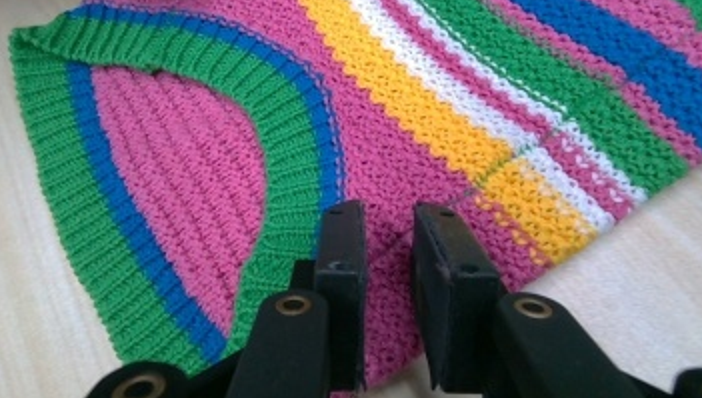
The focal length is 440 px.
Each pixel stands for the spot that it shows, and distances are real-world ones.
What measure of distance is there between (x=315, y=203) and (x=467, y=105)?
0.140 ft

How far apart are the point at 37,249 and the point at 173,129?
2.25 inches

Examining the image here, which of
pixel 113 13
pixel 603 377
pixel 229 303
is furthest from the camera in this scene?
pixel 113 13

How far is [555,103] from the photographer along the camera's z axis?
10.0 centimetres

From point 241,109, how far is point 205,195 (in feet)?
0.090

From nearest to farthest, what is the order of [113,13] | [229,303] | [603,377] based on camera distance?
[603,377]
[229,303]
[113,13]

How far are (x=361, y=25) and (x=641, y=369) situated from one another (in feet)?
0.371

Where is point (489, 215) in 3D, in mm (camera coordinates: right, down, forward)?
(29, 3, 93)

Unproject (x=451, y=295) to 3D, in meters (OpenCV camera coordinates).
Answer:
(0.016, 0.015, 0.068)

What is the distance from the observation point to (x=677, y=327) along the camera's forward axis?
104mm

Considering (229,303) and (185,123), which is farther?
(185,123)

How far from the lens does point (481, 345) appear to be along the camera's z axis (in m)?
0.070

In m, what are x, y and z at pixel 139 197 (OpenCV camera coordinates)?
(-0.056, 0.000, 0.114)

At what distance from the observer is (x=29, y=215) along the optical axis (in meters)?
0.134

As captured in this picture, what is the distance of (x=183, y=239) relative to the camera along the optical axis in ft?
0.343

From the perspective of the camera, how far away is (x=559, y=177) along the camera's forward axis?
0.095 metres

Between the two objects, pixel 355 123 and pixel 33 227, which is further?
pixel 33 227

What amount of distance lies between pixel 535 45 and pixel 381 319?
76 mm

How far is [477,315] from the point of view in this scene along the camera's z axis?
0.069m

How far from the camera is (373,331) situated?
0.089 meters

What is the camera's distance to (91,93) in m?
0.135

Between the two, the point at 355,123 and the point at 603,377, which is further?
the point at 355,123

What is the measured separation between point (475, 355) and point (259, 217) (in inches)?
2.25
